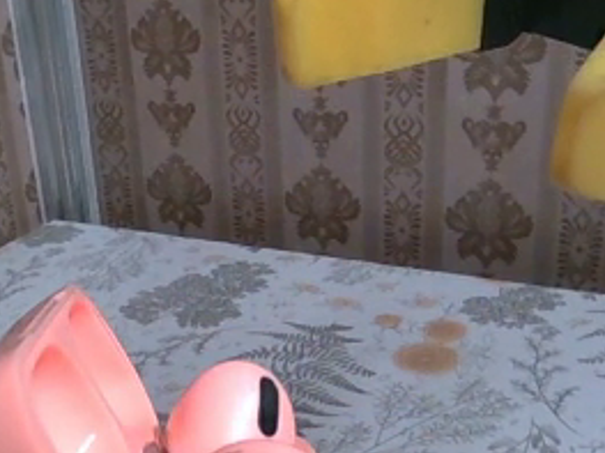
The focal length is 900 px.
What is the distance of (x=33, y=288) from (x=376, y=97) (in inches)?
12.12

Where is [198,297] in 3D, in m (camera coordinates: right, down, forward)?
(-0.077, 0.053, 0.660)

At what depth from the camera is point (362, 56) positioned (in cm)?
14.4

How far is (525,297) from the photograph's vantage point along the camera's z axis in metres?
0.643

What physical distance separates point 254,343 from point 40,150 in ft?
1.178

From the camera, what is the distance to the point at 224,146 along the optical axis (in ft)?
2.603

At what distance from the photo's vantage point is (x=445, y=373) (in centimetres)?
54.3

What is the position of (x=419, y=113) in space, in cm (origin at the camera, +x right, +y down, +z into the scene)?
(9.0, -8.6, 71.0)

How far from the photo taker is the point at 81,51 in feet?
2.686

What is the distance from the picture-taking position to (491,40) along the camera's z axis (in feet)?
0.598

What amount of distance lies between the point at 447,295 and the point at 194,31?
12.34 inches

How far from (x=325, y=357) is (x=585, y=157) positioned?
18.41 inches

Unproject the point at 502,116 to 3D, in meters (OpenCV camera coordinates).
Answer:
(0.149, -0.081, 0.689)

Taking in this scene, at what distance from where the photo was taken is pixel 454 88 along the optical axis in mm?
696

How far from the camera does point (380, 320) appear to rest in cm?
61.4

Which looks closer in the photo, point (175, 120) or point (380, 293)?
point (380, 293)

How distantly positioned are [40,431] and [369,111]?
0.674 meters

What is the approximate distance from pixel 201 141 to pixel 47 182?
163 millimetres

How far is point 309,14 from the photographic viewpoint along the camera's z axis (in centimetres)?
12.9
